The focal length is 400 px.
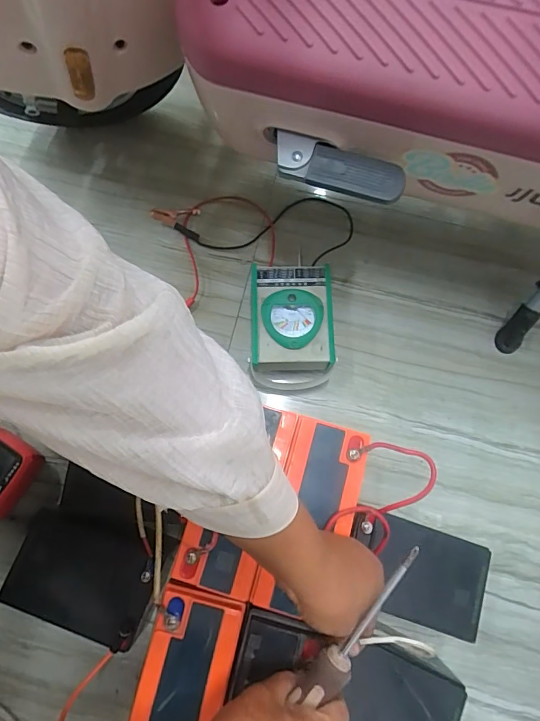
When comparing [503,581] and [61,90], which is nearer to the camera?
[61,90]

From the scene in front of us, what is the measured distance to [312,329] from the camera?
1.809ft

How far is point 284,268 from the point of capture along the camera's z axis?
571 mm

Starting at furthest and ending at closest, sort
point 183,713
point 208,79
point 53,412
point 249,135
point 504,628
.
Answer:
1. point 504,628
2. point 249,135
3. point 208,79
4. point 183,713
5. point 53,412

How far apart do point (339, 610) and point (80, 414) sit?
9.02 inches

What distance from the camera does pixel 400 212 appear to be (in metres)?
0.685

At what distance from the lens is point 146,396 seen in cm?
19.2

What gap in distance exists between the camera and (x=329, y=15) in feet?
1.101

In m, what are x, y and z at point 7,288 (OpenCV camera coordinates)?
(-0.100, -0.027, 0.155)

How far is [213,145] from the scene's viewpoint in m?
0.696

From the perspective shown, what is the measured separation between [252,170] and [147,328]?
0.581 meters

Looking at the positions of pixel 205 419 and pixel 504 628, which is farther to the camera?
pixel 504 628

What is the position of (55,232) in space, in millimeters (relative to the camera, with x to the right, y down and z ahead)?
(-96, -57, 180)

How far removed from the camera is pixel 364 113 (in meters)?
0.367

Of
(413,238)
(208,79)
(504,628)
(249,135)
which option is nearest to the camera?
(208,79)

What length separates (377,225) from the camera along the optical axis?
666mm

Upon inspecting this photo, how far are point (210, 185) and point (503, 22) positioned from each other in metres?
0.449

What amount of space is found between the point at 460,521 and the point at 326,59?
0.563m

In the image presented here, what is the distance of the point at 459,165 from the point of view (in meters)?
0.397

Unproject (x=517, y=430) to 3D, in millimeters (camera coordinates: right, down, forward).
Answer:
(359, 102, 587)

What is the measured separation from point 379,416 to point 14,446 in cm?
49.2

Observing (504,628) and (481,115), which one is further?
(504,628)

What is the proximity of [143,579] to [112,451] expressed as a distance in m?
0.313
